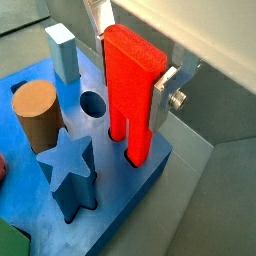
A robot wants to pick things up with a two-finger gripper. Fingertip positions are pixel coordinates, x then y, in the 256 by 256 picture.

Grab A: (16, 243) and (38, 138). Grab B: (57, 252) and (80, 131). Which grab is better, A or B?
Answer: B

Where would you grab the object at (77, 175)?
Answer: [[37, 200], [105, 159]]

